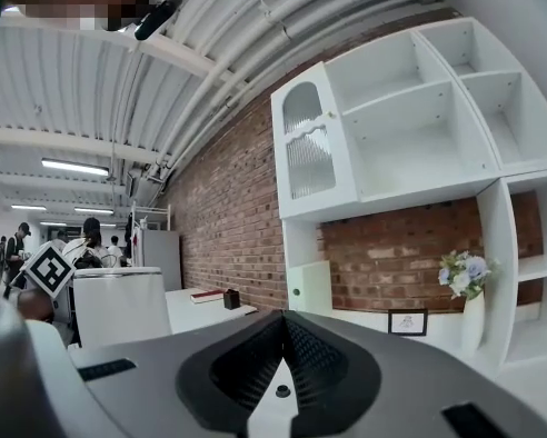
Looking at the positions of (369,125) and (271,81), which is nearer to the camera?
(369,125)

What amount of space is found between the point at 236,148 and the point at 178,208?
5.517 ft

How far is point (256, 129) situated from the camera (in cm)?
137.5

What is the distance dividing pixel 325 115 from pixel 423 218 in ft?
1.880

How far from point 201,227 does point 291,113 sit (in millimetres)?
1622

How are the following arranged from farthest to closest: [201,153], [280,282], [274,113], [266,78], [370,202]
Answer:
1. [201,153]
2. [266,78]
3. [280,282]
4. [274,113]
5. [370,202]

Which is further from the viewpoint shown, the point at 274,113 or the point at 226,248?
the point at 226,248

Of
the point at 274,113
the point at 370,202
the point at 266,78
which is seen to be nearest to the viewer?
the point at 370,202

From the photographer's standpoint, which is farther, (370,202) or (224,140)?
(224,140)

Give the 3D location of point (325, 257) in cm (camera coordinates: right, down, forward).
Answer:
(27.3, 20.2, 84.7)

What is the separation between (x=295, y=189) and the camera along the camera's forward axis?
622 mm

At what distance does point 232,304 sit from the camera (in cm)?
110.7

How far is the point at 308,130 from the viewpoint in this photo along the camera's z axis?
59.7 centimetres

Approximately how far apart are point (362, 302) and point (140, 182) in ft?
13.307

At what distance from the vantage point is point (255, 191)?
128.5cm

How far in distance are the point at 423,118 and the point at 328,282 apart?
0.804 m

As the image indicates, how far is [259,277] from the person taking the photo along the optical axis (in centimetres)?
117.1

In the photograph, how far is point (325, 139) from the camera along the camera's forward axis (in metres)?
0.550

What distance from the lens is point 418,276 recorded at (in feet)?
1.768

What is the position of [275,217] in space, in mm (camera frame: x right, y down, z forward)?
(11, -12, 1122)

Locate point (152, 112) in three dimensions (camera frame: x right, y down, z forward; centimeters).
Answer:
(-162.9, -144.1, 181.0)

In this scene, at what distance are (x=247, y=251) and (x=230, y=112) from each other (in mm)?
1487

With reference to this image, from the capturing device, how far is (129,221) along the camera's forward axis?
2.240 meters
